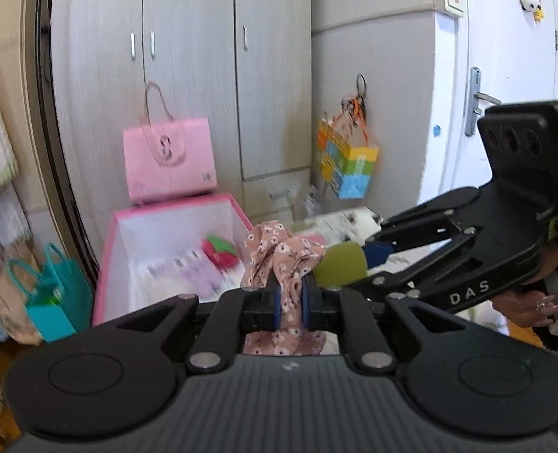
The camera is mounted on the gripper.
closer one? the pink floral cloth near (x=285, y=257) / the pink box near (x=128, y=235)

pink floral cloth

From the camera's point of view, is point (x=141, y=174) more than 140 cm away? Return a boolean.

false

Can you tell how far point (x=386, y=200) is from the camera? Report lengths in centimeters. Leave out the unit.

92.8

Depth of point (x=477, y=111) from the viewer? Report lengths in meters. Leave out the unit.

0.678

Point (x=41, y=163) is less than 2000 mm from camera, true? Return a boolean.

true

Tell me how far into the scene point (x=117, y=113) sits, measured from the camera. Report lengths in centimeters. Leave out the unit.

86.5

